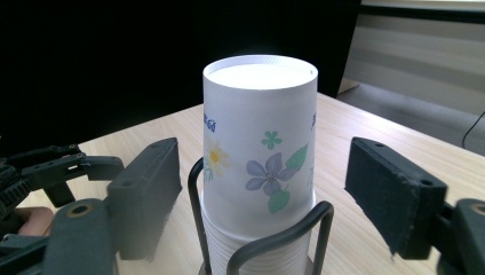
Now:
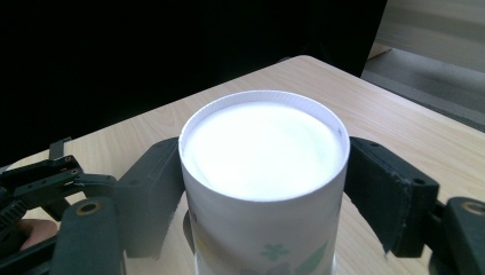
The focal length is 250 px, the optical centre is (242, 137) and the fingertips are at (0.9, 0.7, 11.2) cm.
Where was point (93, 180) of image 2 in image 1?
[98, 160]
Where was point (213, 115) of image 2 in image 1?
[216, 71]
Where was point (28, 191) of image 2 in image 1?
[35, 171]
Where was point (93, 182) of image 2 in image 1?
[98, 162]
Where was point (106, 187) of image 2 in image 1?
[112, 166]
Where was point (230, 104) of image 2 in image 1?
[229, 65]
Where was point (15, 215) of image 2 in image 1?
[21, 193]
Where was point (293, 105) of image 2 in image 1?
[279, 67]
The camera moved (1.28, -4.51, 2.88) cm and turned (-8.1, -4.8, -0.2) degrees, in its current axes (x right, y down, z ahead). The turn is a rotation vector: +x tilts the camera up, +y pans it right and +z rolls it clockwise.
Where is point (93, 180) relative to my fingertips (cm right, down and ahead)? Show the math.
In image 1: (98, 160)
Lens distortion: small
Corrected for the turn = (98, 160) rotated by (8.1, 4.8, 0.2) degrees = (125, 124)
Disparity in y = 124 − 180 = -56 px
Pixels from centre = 124 − 137 = -13 px
Depth = (focal length × move down − pixels from centre × move ahead) / disparity = (250 × (-4.51) − (-13) × 2.88) / (-56) = (-1127.5 − (-37.44)) / (-56) = -1090.06 / (-56) = 19.5 cm
Right of the camera = (x − centre x) × depth / focal length = (93 − 242) × 19.5 / 250 = -11.6 cm
Down from the camera = (y − centre y) × depth / focal length = (180 − 137) × 19.5 / 250 = 3.4 cm
Offset = (right, down, depth) − fingertips = (-11.6, 3.4, 19.5) − (0.9, 0.7, 11.2) = (-12.5, 2.7, 8.3) cm
Would closing now pinch that exact spot? no
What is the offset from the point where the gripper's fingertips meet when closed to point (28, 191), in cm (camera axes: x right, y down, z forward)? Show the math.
In image 1: (35, 171)
Lens distortion: small
Corrected for the turn = (35, 171) rotated by (8.1, 4.8, 0.2) degrees = (70, 134)
Disparity in y = 134 − 191 = -57 px
Pixels from centre = 134 − 137 = -3 px
Depth = (focal length × move down − pixels from centre × move ahead) / disparity = (250 × (-4.51) − (-3) × 2.88) / (-57) = (-1127.5 − (-8.64)) / (-57) = -1118.86 / (-57) = 19.6 cm
Right of the camera ≈ -17.0 cm
Down from the camera ≈ 4.4 cm
Offset = (right, down, depth) − fingertips = (-17.0, 4.4, 19.6) − (0.9, 0.7, 11.2) = (-17.9, 3.7, 8.4) cm
Would closing now pinch that exact spot? no
